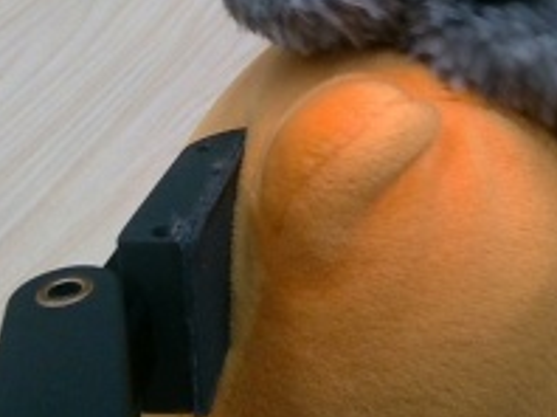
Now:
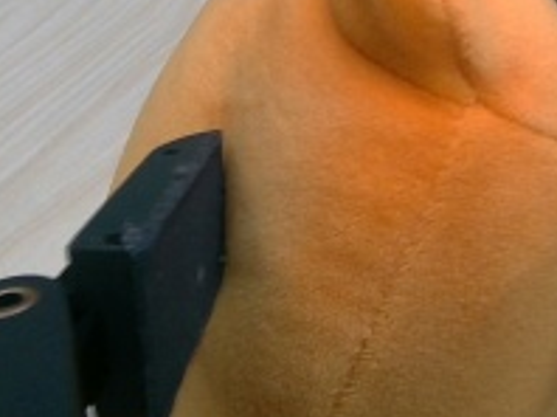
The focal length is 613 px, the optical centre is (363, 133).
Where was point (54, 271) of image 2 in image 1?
hidden
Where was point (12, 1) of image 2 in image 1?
[24, 38]
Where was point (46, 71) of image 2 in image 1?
[57, 107]
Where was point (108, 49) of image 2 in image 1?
[115, 78]
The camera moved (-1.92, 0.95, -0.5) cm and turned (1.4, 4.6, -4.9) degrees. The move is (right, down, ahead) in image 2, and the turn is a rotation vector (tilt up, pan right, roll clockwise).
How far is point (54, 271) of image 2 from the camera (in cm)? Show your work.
Same point in image 1: hidden, so can't triangulate
Estimated depth ~ 20.3 cm
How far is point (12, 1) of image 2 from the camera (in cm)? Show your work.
Same point in image 1: (24, 38)
Lens distortion: small
Corrected for the turn = (24, 38) rotated by (-1.4, -4.6, 4.9) degrees = (-32, 17)
Disparity in x = -32 - 12 = -44 px
Pixels from centre = -32 - 363 = -395 px
Depth = (focal length * move right - pixels from centre * move ahead) / disparity = (613 * (-1.92) - (-395) * (-0.5)) / (-44) = (-1176.96 - 197.5) / (-44) = -1374.46 / (-44) = 31.2 cm
